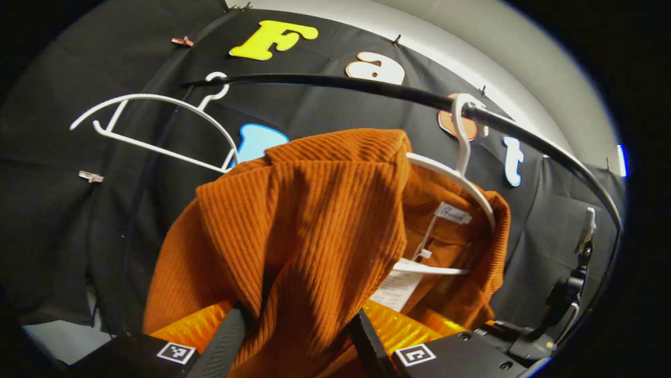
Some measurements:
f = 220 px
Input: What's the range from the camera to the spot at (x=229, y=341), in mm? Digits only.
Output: 71
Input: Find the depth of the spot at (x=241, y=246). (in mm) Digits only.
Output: 96
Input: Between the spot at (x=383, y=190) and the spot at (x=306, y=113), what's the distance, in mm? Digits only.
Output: 631
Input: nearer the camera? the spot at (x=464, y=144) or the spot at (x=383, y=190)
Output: spot at (x=383, y=190)
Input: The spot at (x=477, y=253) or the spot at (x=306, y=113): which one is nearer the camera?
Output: spot at (x=477, y=253)
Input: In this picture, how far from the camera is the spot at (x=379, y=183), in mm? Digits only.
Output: 109
